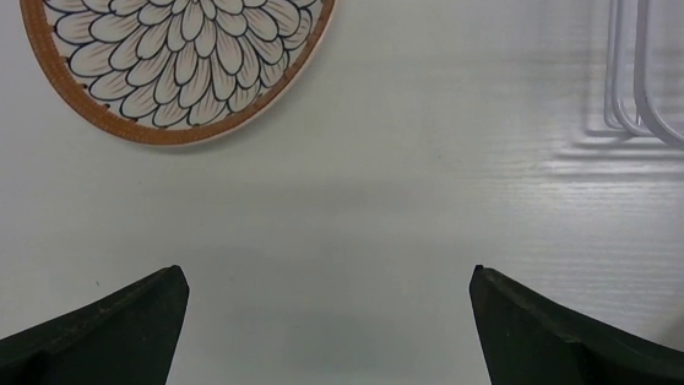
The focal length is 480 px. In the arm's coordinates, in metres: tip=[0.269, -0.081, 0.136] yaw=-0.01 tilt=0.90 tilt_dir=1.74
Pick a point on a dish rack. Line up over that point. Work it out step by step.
Dish rack: at (671, 36)
Going straight down, the gripper lands at: (383, 250)
Offset right in the image ≈ 0.148 m
Offset up in the image ≈ 0.109 m
Image right, in the arm's axes = (cos(yaw), sin(yaw)) = (cos(-0.01), sin(-0.01)) = (1.000, -0.010)
Image up, in the arm's axes = (-sin(yaw), cos(yaw)) = (0.010, 1.000)
Move = offset right × image right + offset up × image up = 0.148 × (1.000, -0.010) + 0.109 × (0.010, 1.000) = (0.149, 0.108) m
New position = tip + move = (0.269, -0.081) + (0.149, 0.108) = (0.418, 0.027) m
Length of the move = √(0.149² + 0.108²) = 0.184 m
Lined up to begin with (within 0.02 m)? 0.184 ≥ 0.02, so no
